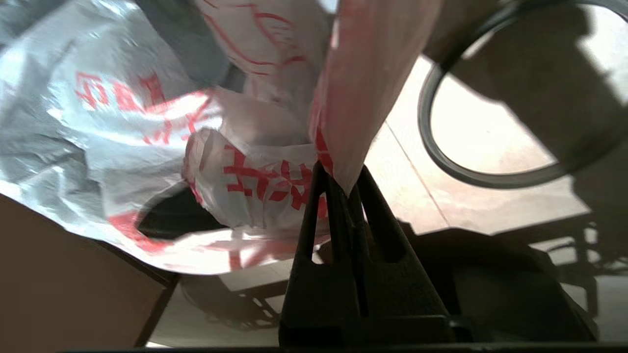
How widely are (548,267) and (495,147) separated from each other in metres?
0.259

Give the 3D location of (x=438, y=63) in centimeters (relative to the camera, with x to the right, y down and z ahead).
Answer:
(14.7, -13.7, 37.4)

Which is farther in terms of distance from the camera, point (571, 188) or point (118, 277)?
point (118, 277)

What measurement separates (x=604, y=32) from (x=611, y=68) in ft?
0.147

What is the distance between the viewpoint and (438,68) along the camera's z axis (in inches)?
14.89

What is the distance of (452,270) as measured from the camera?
0.562 meters

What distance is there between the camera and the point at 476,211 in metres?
0.490

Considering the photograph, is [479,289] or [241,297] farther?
[241,297]

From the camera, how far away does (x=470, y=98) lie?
1.291 feet

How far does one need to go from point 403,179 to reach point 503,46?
0.216 meters

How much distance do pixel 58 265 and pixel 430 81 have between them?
67.2 centimetres

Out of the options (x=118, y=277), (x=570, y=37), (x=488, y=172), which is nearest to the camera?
(x=570, y=37)

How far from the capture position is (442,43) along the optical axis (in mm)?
360

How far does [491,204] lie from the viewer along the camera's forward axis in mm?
477

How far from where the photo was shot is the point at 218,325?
852 millimetres

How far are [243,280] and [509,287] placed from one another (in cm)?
53.3

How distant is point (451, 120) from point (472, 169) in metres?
0.087

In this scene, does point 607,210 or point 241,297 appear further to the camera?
point 241,297

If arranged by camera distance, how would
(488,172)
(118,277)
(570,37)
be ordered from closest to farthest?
(570,37) < (488,172) < (118,277)

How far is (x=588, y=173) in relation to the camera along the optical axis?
419mm

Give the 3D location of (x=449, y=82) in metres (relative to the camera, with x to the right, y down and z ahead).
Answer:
(0.166, -0.117, 0.386)

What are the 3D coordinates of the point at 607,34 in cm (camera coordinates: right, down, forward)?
(31.0, -15.2, 33.1)

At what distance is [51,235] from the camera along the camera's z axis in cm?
55.6
